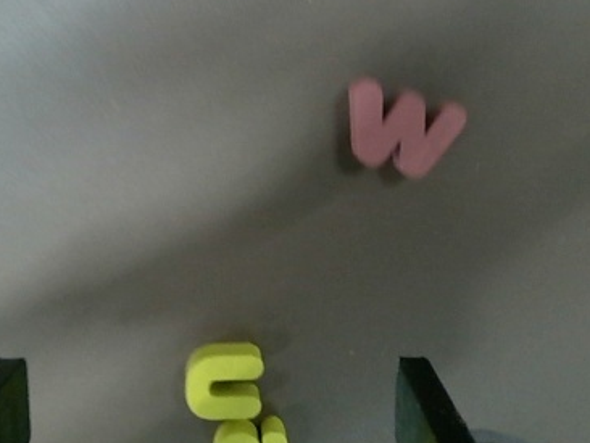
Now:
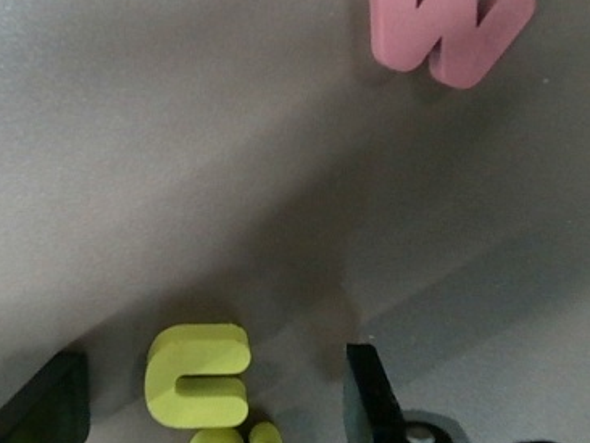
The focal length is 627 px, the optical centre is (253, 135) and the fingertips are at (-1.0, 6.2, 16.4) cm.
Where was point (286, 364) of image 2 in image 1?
[288, 373]
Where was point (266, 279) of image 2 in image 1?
[275, 310]
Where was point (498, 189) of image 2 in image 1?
[442, 246]
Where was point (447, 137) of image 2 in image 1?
[404, 209]
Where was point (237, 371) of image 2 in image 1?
[254, 378]
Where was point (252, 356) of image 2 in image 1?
[264, 367]
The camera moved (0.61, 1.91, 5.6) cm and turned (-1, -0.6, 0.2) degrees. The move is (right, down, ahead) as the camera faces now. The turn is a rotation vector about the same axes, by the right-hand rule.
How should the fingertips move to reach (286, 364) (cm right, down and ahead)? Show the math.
In image 1: (288, 373)
Lens distortion: small
Corrected for the turn = (288, 373) rotated by (1, 0.6, -0.2) degrees = (295, 361)
Disparity in x = 295 - 286 = 9 px, too small to triangulate
Depth by eye ≈ 15.3 cm
Right of the camera = (x - centre x) × depth / focal length = (286 - 253) × 15.3 / 627 = 0.8 cm
Down from the camera = (y - centre y) × depth / focal length = (364 - 135) × 15.3 / 627 = 5.6 cm
From the fingertips = (right, down, depth) - fingertips = (0.8, 5.6, 15.3) - (-1.0, 6.2, 16.4) = (1.8, -0.6, -1.1) cm
Would closing now pinch that exact spot? yes
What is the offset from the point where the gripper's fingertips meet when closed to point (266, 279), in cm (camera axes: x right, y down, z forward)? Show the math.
In image 1: (275, 310)
Lens distortion: small
Corrected for the turn = (275, 310) rotated by (1, 0.6, -0.2) degrees = (282, 298)
Disparity in y = 298 - 279 = 19 px
Pixels from centre = 298 - 135 = 163 px
Depth = (focal length × move down - pixels from centre × move ahead) / disparity = (627 × 1.91 - 163 × 5.6) / 19 = (1197.57 - 912.8) / 19 = 284.77 / 19 = 15.0 cm
Right of the camera = (x - centre x) × depth / focal length = (266 - 253) × 15.0 / 627 = 0.3 cm
Down from the camera = (y - centre y) × depth / focal length = (279 - 135) × 15.0 / 627 = 3.4 cm
From the fingertips = (right, down, depth) - fingertips = (0.3, 3.4, 15.0) - (-1.0, 6.2, 16.4) = (1.3, -2.8, -1.4) cm
Would closing now pinch that exact spot? no
